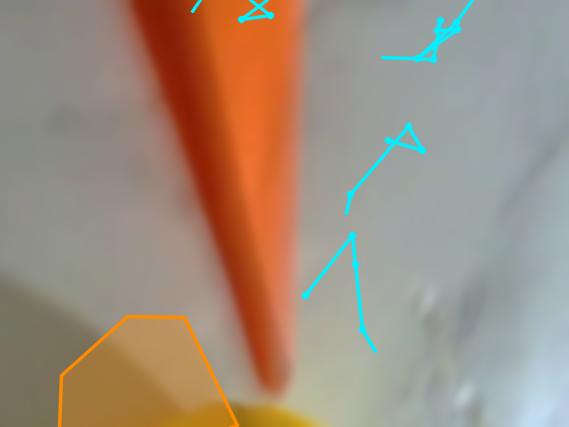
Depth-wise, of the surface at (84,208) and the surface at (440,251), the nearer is the surface at (84,208).
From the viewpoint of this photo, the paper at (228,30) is 8.4 centimetres away.
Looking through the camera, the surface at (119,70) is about 7.7 centimetres away.
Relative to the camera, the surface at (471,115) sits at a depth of 10.9 centimetres.
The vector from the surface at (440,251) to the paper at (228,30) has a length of 4.8 centimetres.
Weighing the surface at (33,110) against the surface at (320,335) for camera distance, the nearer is the surface at (33,110).
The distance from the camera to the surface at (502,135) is 11.3 centimetres.
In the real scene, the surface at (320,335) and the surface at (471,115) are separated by 4.0 centimetres, point to point.
